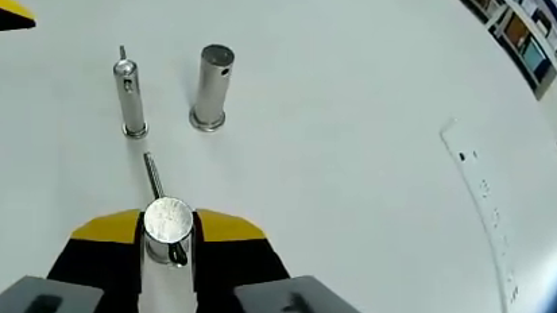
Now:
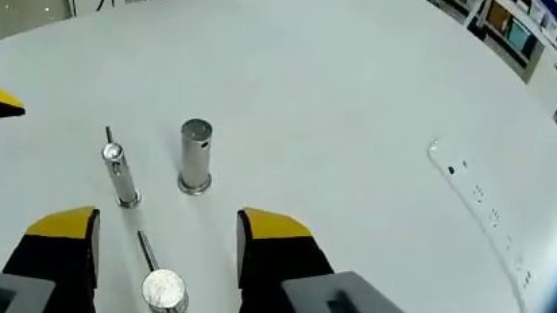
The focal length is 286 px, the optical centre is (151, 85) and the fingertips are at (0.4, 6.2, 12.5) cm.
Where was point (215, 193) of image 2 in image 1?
[227, 133]
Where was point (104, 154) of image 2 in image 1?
[116, 70]
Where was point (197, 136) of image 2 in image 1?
[219, 62]
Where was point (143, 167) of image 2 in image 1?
[154, 97]
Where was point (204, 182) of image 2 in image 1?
[217, 120]
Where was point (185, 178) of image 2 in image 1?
[198, 113]
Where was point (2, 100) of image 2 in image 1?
[12, 10]
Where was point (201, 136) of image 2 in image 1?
[222, 62]
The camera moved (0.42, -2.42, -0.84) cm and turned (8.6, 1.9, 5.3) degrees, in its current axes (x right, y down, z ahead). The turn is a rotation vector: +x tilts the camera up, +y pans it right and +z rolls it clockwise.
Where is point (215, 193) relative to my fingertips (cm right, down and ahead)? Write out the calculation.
In image 1: (227, 133)
Lens distortion: too large to triangulate
Estimated depth ≈ 20.6 cm
Right of the camera ≈ 4.9 cm
Down from the camera ≈ 8.4 cm
From the fingertips = (right, down, depth) − fingertips = (4.9, 8.4, 20.6) − (0.4, 6.2, 12.5) = (4.5, 2.2, 8.1) cm
If I closed now, would that point be between the fingertips? no
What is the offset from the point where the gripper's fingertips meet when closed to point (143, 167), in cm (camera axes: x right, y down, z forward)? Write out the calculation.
In image 1: (154, 97)
Lens distortion: too large to triangulate
Estimated depth ≈ 23.1 cm
Right of the camera ≈ -0.7 cm
Down from the camera ≈ 6.9 cm
From the fingertips = (right, down, depth) − fingertips = (-0.7, 6.9, 23.1) − (0.4, 6.2, 12.5) = (-1.1, 0.7, 10.6) cm
If I closed now, would that point be between the fingertips? no
